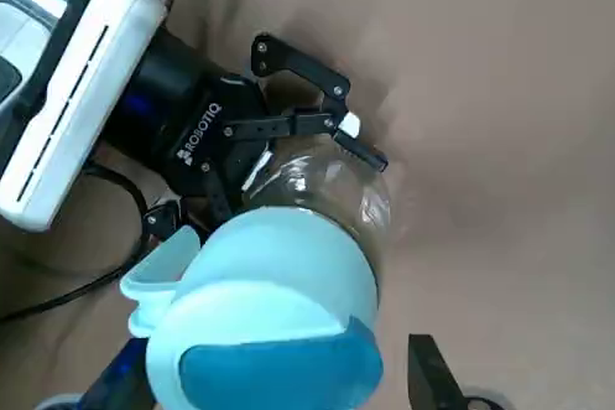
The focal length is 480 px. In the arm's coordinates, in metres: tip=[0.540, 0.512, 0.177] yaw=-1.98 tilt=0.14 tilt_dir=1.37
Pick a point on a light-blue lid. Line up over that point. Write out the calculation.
Light-blue lid: pixel (266, 330)
Going straight down, the gripper lands at: (284, 344)
Offset right in the picture ~ 0.003 m
Offset up in the picture ~ 0.021 m
Picture right, in the arm's axes = (cos(yaw), sin(yaw)) = (cos(-1.98), sin(-1.98)) = (-0.398, -0.917)
Picture up, in the arm's axes = (-sin(yaw), cos(yaw)) = (0.917, -0.398)
Move = offset right * picture right + offset up * picture up = 0.003 * (-0.398, -0.917) + 0.021 * (0.917, -0.398) = (0.018, -0.011) m
Target = tip + move = (0.540, 0.512) + (0.018, -0.011) = (0.558, 0.501) m
Length of the move = sqrt(0.018**2 + (-0.011)**2) = 0.021 m
Lined up before moving (within 0.02 m)? 0.021 >= 0.02, so no
